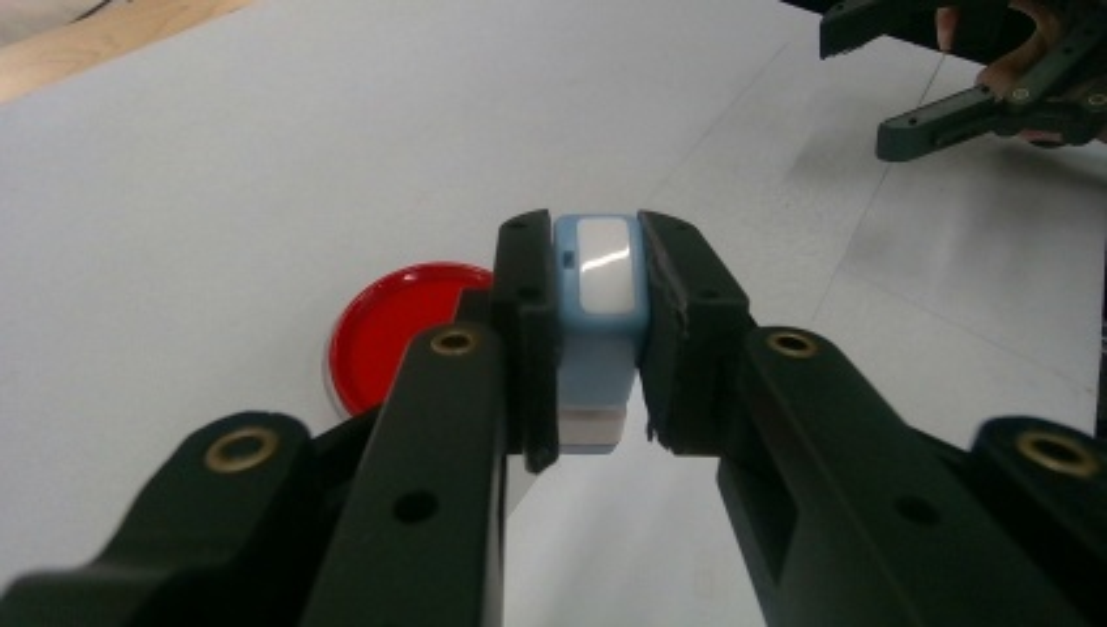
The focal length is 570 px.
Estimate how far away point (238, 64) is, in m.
0.32
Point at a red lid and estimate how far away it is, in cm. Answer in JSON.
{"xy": [408, 304], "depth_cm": 21.3}
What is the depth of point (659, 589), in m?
0.17
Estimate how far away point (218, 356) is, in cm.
20.9
